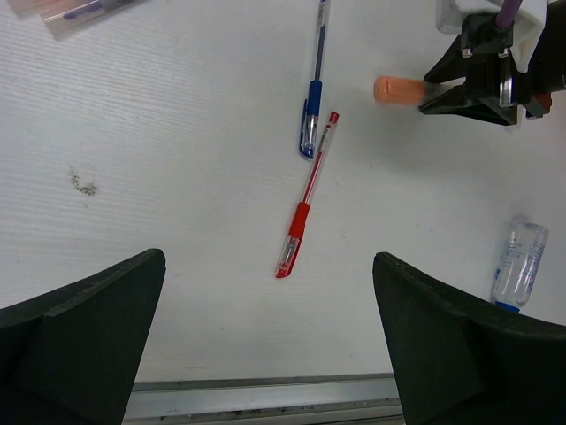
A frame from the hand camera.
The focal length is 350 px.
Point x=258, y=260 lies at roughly 0.284m from the camera.
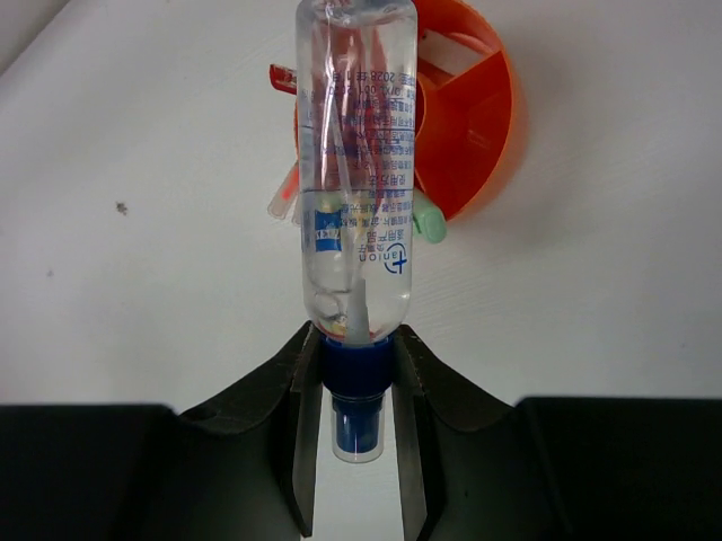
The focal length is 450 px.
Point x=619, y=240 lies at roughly 0.312m from the camera.
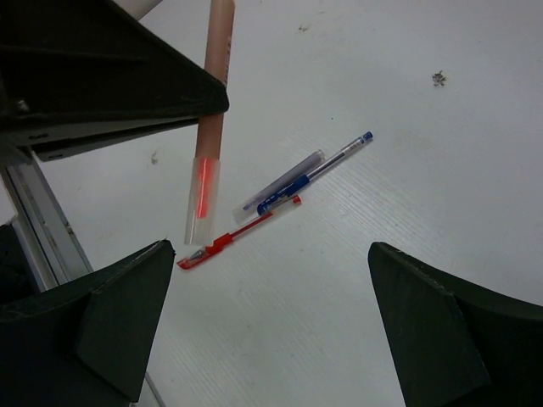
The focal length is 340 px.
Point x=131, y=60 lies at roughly 0.121m from the camera.
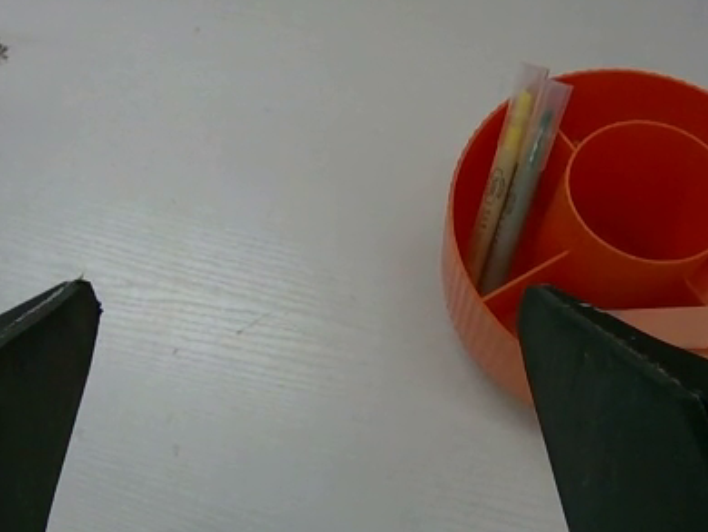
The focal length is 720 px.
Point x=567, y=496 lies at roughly 0.127m from the camera.
